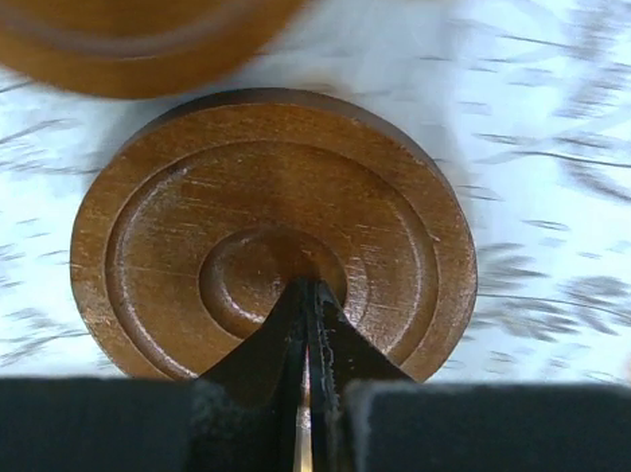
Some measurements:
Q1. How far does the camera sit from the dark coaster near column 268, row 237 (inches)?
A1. 5.5 inches

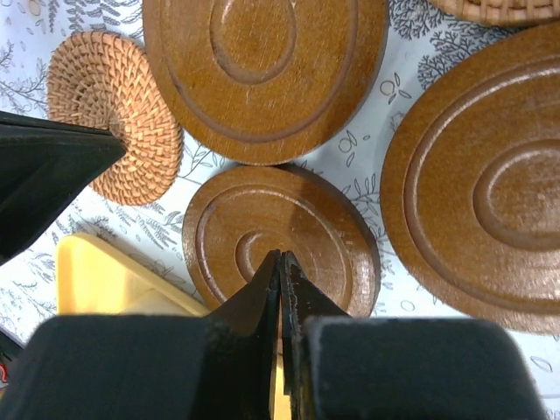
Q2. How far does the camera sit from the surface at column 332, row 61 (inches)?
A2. 5.1 inches

